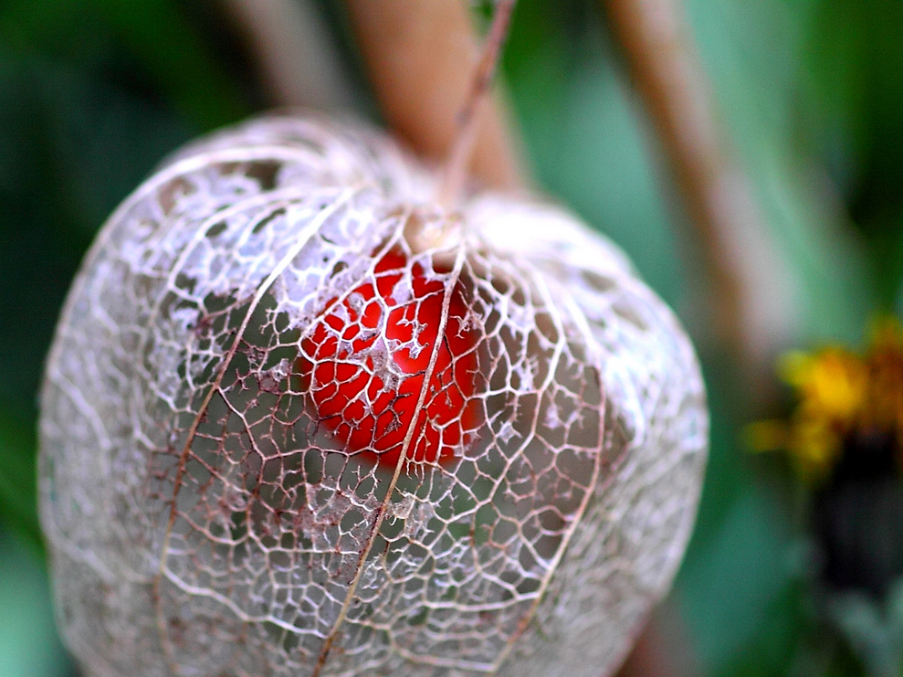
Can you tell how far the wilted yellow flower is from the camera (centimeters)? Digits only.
12.7
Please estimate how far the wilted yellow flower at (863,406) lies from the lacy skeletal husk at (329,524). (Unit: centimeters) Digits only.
6.2
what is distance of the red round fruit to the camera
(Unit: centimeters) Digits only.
8.5
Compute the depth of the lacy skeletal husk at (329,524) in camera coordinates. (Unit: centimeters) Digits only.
8.6
